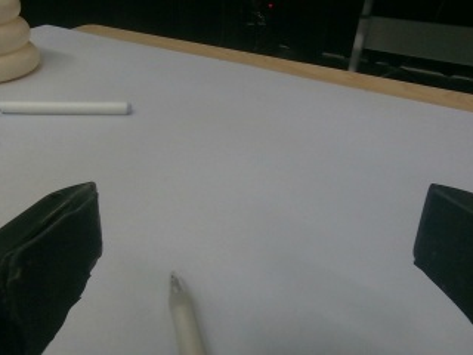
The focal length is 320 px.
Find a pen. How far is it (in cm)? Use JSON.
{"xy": [185, 318], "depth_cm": 16.2}
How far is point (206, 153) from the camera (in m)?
0.286
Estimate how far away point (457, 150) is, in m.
0.282
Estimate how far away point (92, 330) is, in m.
0.168
